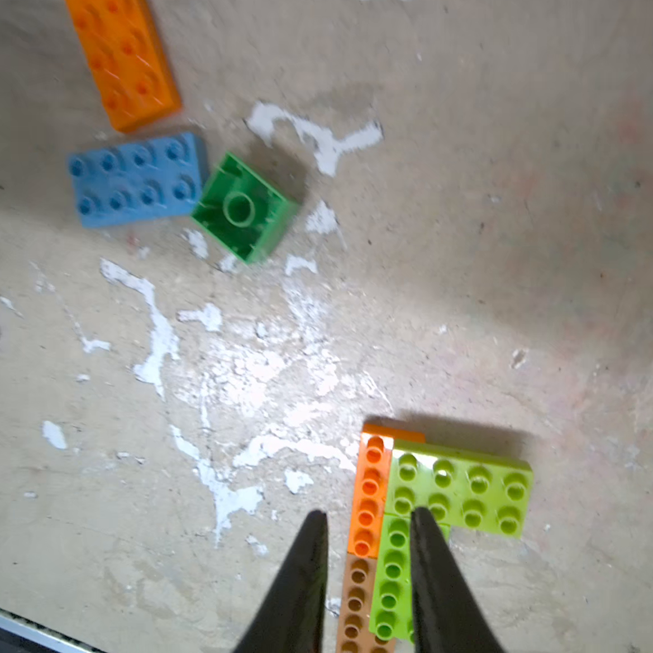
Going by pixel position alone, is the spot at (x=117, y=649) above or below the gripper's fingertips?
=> Below.
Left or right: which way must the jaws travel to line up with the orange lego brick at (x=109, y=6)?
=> Left.
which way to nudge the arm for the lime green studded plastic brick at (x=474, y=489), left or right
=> Right.
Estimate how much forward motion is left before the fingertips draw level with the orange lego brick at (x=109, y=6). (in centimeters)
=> 13.8 centimeters.
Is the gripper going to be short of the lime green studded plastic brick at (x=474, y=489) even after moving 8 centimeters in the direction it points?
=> No.
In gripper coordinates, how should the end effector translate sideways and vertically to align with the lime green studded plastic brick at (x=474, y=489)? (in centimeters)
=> Right: 4.8 centimeters, down: 5.3 centimeters.
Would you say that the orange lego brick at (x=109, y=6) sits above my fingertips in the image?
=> Yes.
